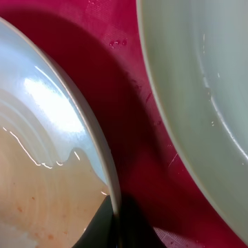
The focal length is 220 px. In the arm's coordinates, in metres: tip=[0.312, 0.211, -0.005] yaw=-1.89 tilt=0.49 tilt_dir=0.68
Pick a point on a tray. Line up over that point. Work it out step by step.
Tray: pixel (129, 90)
Going straight down, the gripper lands at: (124, 200)
Offset right in the image ≈ 0.001 m
Offset up in the image ≈ 0.049 m
Image right, in the arm's axes = (cos(yaw), sin(yaw)) = (cos(-1.89), sin(-1.89)) = (-0.314, -0.949)
Image up, in the arm's axes = (-sin(yaw), cos(yaw)) = (0.949, -0.314)
Move = offset right × image right + offset up × image up = 0.001 × (-0.314, -0.949) + 0.049 × (0.949, -0.314) = (0.046, -0.016) m
New position = tip + move = (0.312, 0.211) + (0.046, -0.016) = (0.358, 0.195) m
Length of the move = √(0.046² + (-0.016)²) = 0.049 m
Lined up already (within 0.02 m)? 0.049 ≥ 0.02, so no
